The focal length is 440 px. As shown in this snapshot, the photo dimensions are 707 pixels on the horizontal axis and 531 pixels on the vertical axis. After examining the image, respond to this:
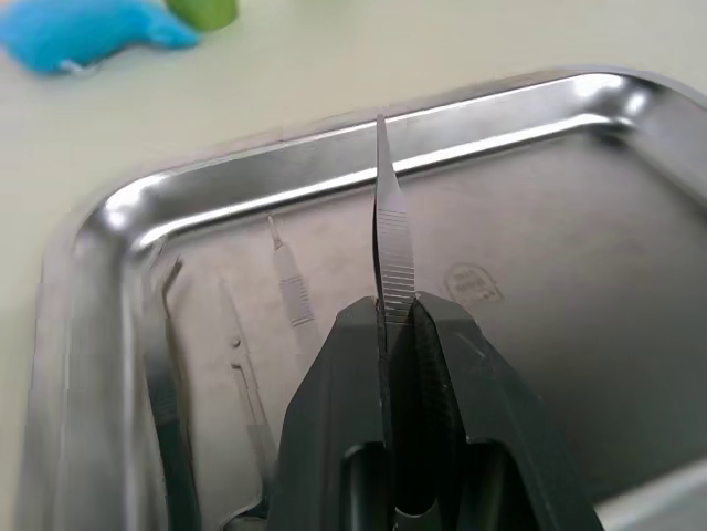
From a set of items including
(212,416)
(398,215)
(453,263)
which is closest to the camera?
(398,215)

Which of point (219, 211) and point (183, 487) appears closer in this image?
point (183, 487)

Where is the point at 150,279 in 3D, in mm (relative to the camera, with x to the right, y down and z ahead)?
(-80, 6, 170)

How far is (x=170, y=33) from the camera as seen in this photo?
0.30 m

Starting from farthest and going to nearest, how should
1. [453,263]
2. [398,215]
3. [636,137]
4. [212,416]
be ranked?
[636,137], [453,263], [212,416], [398,215]

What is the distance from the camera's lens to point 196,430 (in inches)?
5.10

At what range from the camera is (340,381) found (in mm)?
65

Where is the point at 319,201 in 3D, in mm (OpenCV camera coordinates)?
(-16, -29, 199)

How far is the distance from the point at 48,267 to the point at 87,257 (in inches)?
0.51

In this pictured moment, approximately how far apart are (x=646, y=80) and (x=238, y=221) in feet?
0.68

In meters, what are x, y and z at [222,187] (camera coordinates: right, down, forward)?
(-0.056, -0.033, 0.183)

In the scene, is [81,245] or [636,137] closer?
[81,245]

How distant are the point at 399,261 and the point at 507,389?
4.1 cm

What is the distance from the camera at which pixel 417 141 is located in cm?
20.5

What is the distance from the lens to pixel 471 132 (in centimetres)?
21.2

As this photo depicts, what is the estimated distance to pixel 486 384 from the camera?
0.209ft

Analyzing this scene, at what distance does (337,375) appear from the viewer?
2.61 inches

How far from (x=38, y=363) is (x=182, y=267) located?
0.06 m

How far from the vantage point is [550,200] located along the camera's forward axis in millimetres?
199

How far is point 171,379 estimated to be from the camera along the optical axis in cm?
14.1

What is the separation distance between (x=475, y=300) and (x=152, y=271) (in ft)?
0.41

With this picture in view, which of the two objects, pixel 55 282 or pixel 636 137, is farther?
pixel 636 137

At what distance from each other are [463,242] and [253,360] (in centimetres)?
9.6
